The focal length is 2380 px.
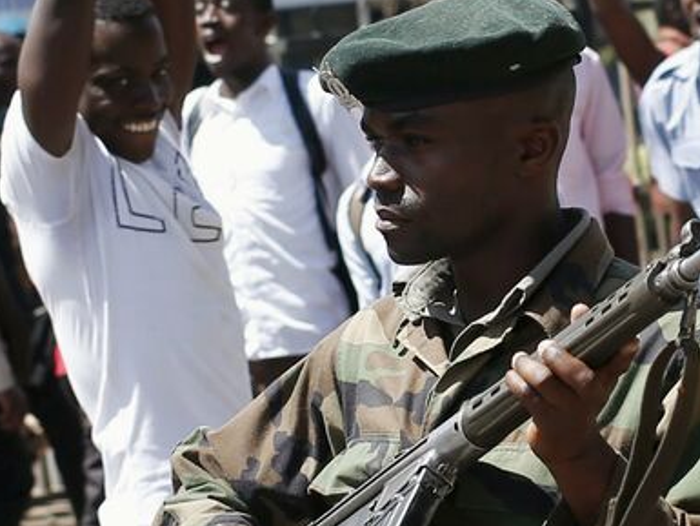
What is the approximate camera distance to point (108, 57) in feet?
14.2

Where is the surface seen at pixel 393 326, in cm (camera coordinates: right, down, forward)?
(5, 8, 293)

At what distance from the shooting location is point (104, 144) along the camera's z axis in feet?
14.2

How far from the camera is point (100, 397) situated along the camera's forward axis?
13.8 ft

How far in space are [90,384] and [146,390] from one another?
123 millimetres

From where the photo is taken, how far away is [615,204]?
6701mm

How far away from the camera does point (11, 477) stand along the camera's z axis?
831 cm

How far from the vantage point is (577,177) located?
6503mm

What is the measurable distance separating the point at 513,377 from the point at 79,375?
2.00 m

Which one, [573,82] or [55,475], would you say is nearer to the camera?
[573,82]

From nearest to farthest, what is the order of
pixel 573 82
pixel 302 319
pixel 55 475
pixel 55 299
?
pixel 573 82 < pixel 55 299 < pixel 302 319 < pixel 55 475

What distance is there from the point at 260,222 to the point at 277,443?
3.53 meters

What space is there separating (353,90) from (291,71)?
12.9 ft

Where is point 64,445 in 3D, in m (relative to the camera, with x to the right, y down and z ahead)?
(-1.03, 0.66, 8.59)

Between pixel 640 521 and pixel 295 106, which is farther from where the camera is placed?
pixel 295 106

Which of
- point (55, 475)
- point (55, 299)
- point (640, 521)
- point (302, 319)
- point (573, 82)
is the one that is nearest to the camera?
point (640, 521)

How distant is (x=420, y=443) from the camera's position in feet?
8.59

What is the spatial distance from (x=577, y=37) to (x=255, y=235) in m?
3.76

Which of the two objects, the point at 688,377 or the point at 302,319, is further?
the point at 302,319

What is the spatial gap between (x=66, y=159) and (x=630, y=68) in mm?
3801

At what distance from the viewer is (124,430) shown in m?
4.18

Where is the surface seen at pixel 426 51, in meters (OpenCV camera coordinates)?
(0.09, -0.24, 2.71)

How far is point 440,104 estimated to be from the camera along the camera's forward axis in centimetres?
273
